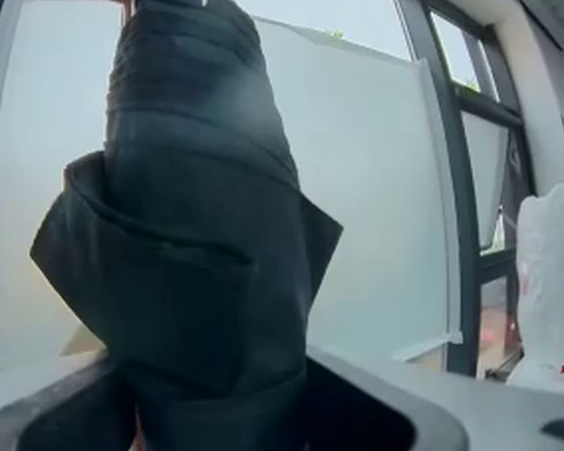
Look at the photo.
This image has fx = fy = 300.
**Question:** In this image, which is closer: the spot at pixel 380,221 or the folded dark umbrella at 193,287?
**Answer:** The folded dark umbrella at 193,287 is closest.

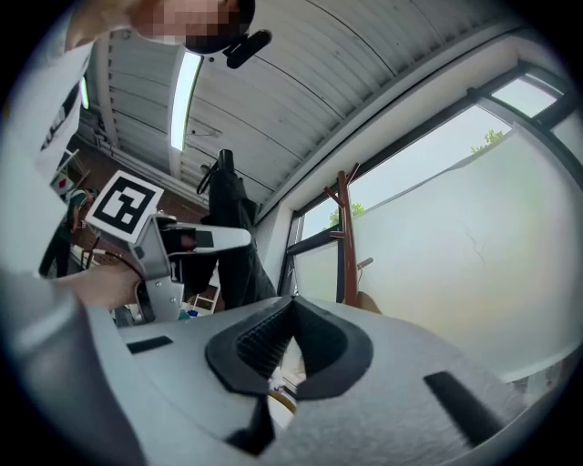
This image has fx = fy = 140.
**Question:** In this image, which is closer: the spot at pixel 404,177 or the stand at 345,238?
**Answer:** The stand at 345,238 is closest.

